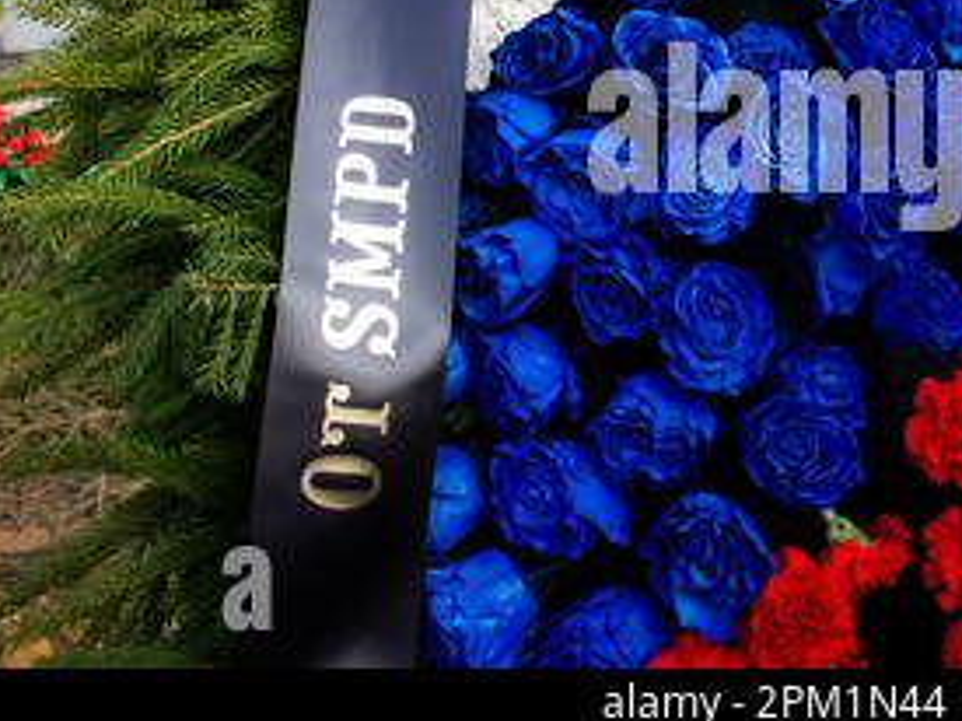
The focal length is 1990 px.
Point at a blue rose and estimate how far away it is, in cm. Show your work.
Position in the image: (708, 565)
Endpoints: (690, 495), (722, 638)
Size in the image = √((722 − 690)² + (638 − 495)²) = 147 px
Physical size ≈ 6.5 cm
Distance from the camera = focal length × physical size / size in the image = 1990 × 6.5 / 147 = 88.0 cm
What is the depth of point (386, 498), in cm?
84.5
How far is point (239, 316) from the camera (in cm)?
86.9
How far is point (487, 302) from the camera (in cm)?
89.4
